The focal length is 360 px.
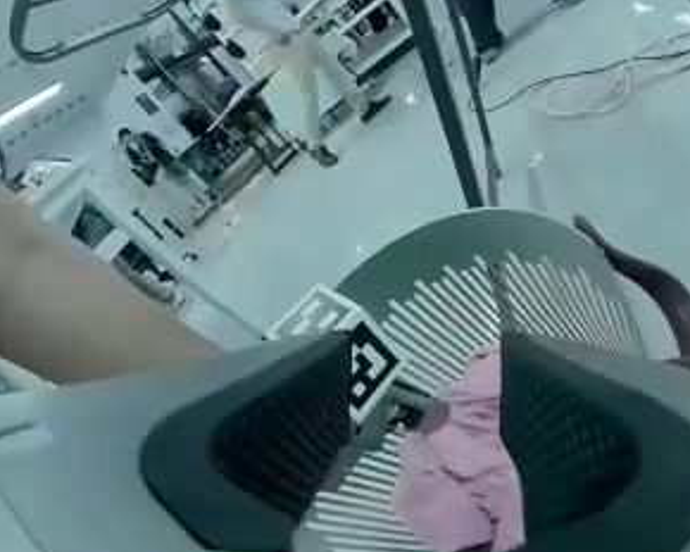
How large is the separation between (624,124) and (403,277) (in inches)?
24.07

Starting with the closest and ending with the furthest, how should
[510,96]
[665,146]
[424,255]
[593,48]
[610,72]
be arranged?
1. [424,255]
2. [665,146]
3. [610,72]
4. [593,48]
5. [510,96]

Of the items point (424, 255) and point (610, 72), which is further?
point (610, 72)

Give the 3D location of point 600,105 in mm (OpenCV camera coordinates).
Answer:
(596, -369, 634)

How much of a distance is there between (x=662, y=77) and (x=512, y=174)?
0.430 meters

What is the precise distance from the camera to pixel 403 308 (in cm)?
41.2

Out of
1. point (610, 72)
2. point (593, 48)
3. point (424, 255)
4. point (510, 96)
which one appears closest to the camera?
point (424, 255)

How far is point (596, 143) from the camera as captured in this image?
59.8 centimetres

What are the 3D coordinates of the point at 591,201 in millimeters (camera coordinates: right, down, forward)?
(446, -115, 550)

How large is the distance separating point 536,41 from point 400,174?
80.3cm

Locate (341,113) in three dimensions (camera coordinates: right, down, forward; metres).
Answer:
(-0.070, -1.444, 3.017)

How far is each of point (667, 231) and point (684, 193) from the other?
0.079 m

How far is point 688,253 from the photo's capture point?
14.40 inches

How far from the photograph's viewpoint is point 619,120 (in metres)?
0.572

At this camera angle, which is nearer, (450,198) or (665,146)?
(665,146)

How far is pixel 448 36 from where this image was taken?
7.093ft

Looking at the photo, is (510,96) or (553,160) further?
(510,96)

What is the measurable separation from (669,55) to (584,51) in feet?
1.150

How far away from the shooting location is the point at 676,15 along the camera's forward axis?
0.528 metres

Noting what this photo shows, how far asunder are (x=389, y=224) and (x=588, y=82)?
28.53 inches

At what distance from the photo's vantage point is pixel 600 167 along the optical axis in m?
0.564

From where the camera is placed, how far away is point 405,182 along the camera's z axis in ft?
3.973

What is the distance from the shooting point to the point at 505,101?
3.304 ft
